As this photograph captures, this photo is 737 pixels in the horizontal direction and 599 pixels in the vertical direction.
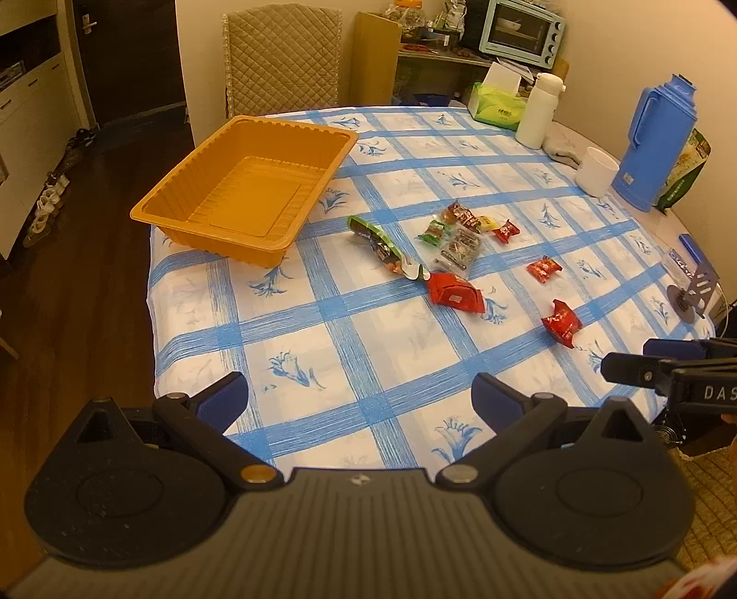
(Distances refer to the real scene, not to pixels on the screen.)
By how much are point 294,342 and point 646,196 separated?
836 mm

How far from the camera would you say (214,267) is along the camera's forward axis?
0.381 metres

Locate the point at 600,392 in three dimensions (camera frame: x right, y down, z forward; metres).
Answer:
(0.282, 0.119, 0.318)

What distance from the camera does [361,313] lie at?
36.1 cm

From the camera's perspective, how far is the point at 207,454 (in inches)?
2.52

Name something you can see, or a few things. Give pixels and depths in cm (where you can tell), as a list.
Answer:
- long green wrapper [385, 249]: 39.0 cm
- orange tray [184, 203]: 41.5 cm
- clear packet [459, 247]
- large red packet [455, 293]: 36.5 cm
- checked tablecloth [369, 350]: 33.5 cm

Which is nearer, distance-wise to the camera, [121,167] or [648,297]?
[648,297]

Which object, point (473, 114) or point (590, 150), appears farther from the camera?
point (473, 114)

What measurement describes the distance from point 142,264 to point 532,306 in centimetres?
151.9

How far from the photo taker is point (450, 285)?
0.362 metres

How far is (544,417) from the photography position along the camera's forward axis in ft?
0.251

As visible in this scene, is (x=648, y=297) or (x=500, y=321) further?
(x=648, y=297)

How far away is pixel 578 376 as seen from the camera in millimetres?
332

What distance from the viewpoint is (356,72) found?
1267mm

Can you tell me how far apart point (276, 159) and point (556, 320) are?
47.3cm

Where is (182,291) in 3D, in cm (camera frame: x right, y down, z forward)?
(-20.3, 0.0, 35.6)

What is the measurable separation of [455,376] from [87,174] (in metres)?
2.612

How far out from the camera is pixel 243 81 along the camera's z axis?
1018 mm
